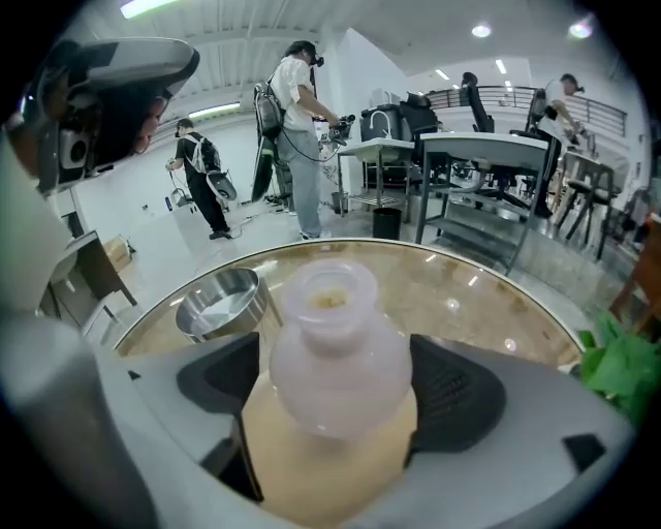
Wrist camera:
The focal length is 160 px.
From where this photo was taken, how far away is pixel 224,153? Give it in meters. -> 3.383 m
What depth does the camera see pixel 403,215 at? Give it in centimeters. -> 153.6 cm
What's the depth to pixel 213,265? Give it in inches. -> 47.4 in
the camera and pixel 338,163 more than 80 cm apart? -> yes
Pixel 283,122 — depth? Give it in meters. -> 0.773 m
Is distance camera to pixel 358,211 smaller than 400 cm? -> yes
